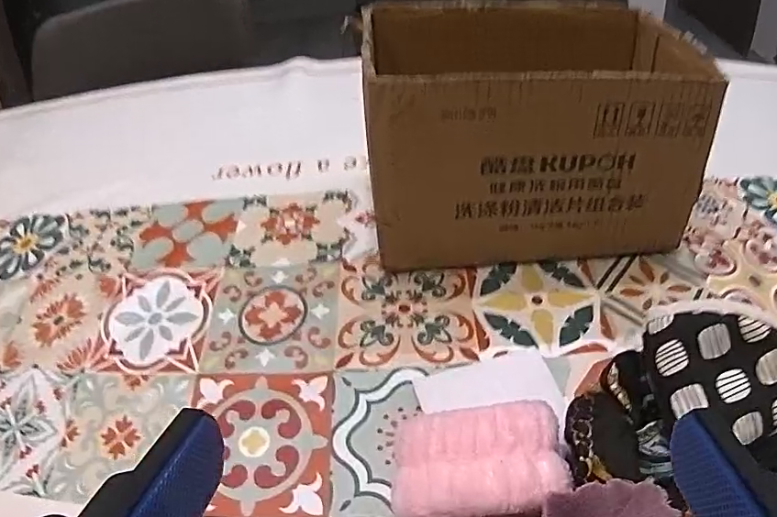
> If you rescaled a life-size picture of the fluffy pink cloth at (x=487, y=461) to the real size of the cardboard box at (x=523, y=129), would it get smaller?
No
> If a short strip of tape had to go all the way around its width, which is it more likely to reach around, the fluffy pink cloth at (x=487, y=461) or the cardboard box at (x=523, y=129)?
The fluffy pink cloth
